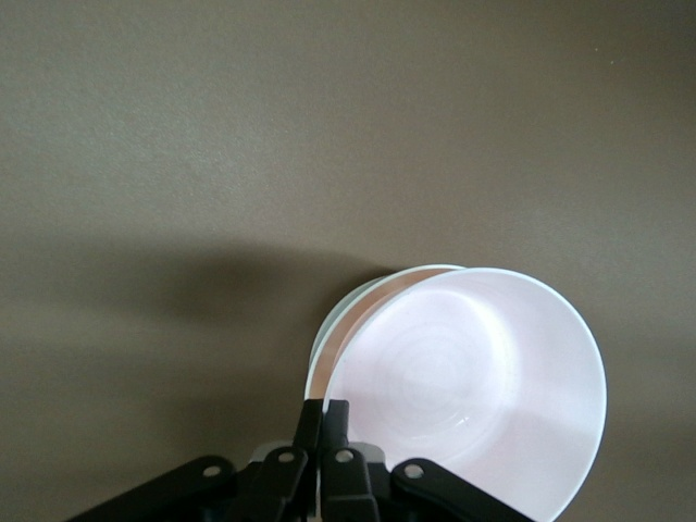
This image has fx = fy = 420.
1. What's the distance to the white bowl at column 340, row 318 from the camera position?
7.2 inches
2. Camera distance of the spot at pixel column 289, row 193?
8.2 inches
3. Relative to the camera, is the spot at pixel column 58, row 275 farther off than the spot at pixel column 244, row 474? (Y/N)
Y
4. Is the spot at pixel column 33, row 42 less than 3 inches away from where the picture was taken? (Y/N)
N
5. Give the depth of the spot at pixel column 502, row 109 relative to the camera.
9.4 inches
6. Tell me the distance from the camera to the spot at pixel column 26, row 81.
6.7 inches
